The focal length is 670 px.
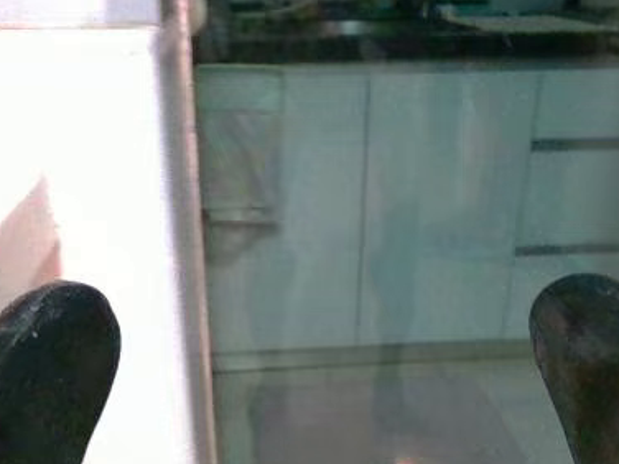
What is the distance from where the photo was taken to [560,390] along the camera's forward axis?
9.4cm

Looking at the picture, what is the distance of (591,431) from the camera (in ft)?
0.280

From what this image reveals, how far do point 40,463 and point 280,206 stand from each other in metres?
0.958

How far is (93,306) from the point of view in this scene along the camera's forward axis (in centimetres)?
9.3

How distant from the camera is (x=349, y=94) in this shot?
3.159 ft

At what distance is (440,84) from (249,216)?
342 millimetres

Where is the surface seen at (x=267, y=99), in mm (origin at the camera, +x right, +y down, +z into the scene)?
(-60, -187, 952)

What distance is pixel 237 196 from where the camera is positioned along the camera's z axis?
101.1 cm

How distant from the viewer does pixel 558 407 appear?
3.75 inches

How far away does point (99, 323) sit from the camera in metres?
0.093

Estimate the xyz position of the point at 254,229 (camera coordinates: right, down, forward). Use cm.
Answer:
(-8.7, -0.2, 104.3)

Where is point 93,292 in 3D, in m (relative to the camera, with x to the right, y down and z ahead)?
(-0.032, 0.009, 0.096)

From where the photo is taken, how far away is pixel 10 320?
0.082 m

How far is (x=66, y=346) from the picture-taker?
8.2cm
